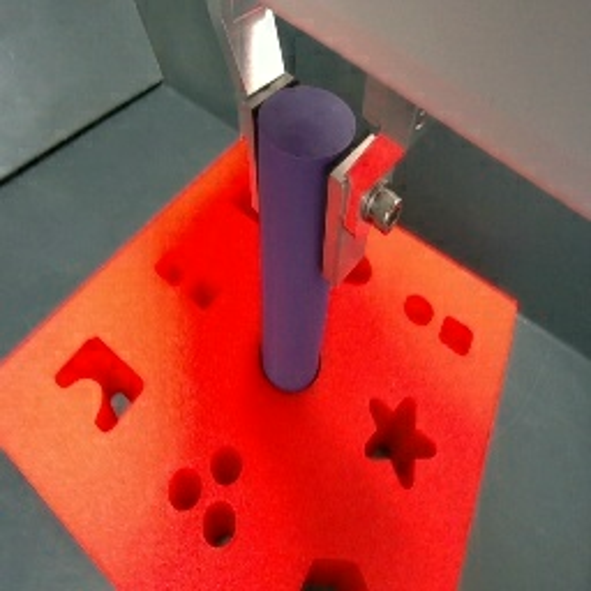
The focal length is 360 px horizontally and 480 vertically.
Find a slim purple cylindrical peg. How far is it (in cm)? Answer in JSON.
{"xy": [303, 130], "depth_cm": 11.9}
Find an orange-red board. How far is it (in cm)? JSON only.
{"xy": [213, 476], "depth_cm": 17.3}
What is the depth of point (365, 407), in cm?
19.4
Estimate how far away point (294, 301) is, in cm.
15.4
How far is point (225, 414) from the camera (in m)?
0.185
